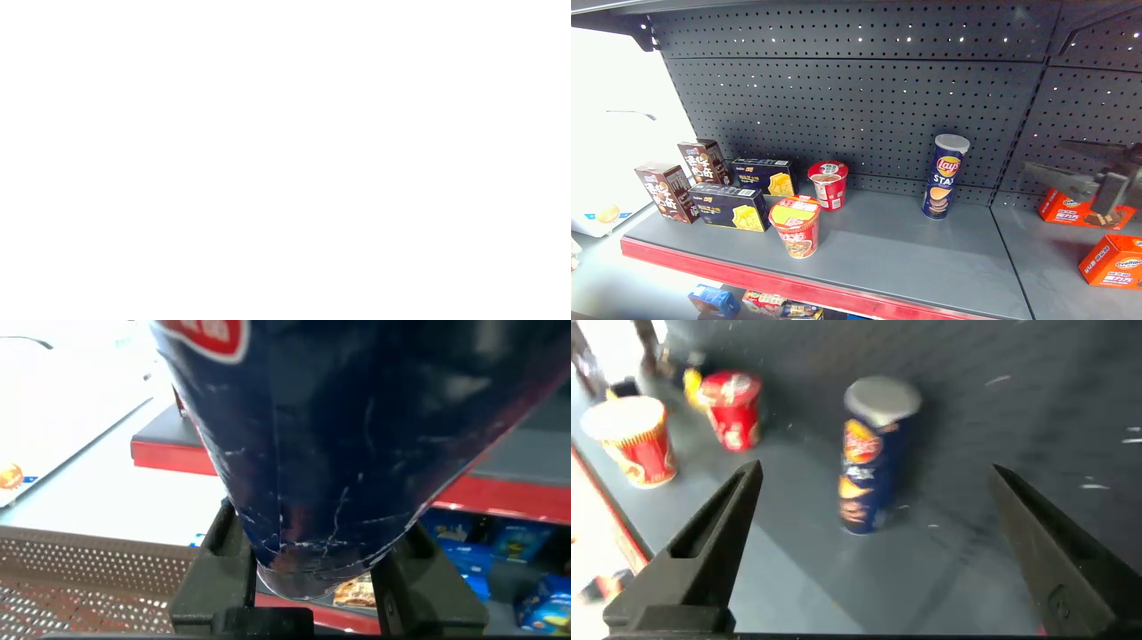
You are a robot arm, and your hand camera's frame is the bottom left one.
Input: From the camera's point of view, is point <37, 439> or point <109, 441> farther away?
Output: Point <109, 441>.
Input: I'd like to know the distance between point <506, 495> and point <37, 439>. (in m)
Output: 1.93 m.
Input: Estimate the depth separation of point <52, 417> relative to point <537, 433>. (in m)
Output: 1.13 m.
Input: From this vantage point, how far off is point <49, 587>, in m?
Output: 0.39 m.
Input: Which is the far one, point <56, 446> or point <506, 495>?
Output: Point <56, 446>.
